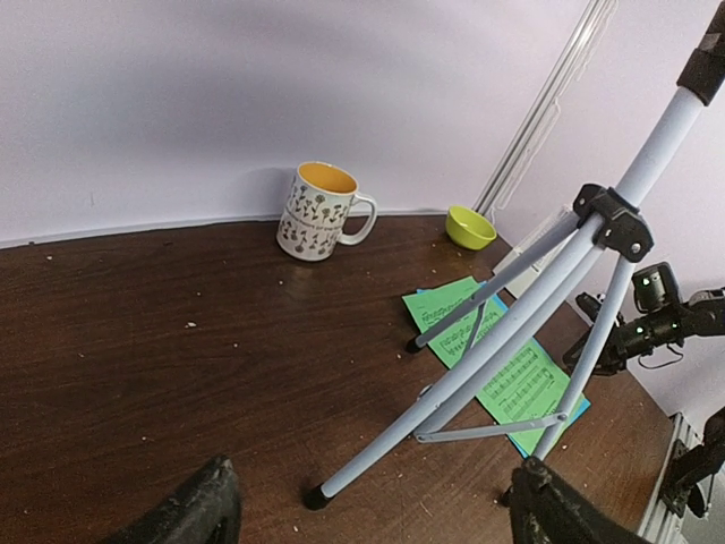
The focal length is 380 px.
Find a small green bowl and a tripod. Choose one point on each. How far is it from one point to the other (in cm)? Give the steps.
Small green bowl: at (474, 237), depth ≈ 72.1 cm
Tripod: at (605, 220), depth ≈ 18.8 cm
Offset in the image plane ≈ 8.5 cm
Depth offset = 72.1 − 18.8 = 53.3 cm
Straight-line distance = √(offset in the image plane² + depth offset²) = √(8.5² + 53.3²) = 54.0 cm
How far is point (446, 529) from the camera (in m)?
0.317
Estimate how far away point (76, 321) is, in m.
0.320
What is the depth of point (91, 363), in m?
0.298
